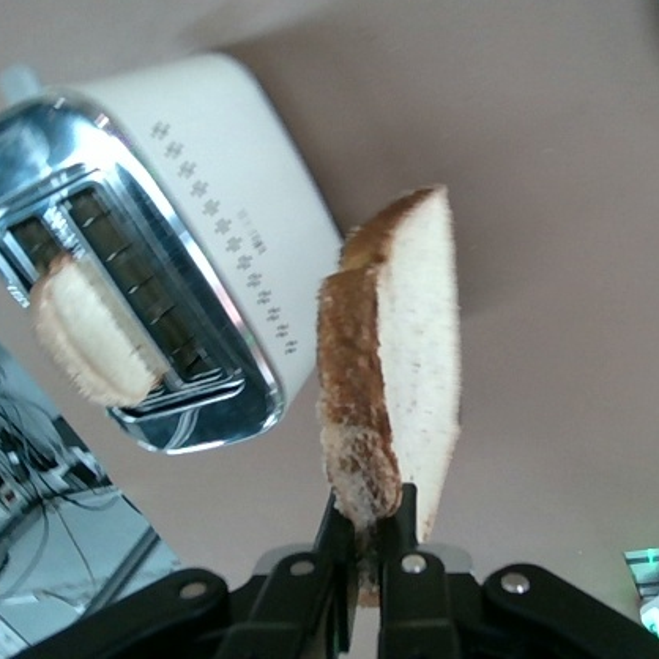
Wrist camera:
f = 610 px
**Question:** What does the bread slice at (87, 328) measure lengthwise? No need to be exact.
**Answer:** 95 millimeters

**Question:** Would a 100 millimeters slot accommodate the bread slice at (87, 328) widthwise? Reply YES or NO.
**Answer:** YES

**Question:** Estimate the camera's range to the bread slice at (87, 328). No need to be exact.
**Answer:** 369 millimeters

